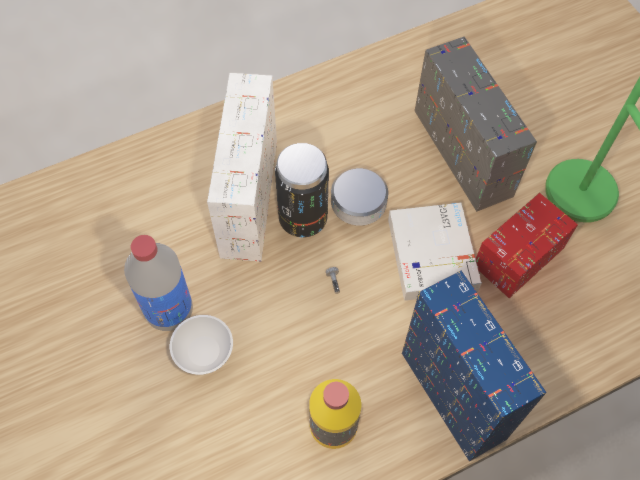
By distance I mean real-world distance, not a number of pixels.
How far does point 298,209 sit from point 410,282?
7.35 inches

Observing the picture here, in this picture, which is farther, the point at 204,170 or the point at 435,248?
the point at 204,170

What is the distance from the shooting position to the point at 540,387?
2.851ft

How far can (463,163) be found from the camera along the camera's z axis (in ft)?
3.903

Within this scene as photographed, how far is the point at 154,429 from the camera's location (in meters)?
1.052

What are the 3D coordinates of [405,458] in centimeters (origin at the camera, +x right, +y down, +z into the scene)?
(11.0, 28.2, 103.6)

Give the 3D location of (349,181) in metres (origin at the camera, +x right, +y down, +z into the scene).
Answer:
(0.044, -0.087, 1.193)

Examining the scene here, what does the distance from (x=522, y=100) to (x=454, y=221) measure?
0.281 m

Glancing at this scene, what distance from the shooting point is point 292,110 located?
1.298 metres

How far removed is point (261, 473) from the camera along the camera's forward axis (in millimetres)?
1026

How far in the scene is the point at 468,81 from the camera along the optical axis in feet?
3.744

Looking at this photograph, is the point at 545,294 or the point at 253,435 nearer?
the point at 253,435

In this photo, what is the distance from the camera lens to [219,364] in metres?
1.078

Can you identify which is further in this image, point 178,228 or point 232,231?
point 178,228

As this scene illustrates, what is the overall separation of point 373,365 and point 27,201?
57.7 centimetres

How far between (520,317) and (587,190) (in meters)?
0.236

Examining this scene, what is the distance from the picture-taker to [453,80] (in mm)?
1142
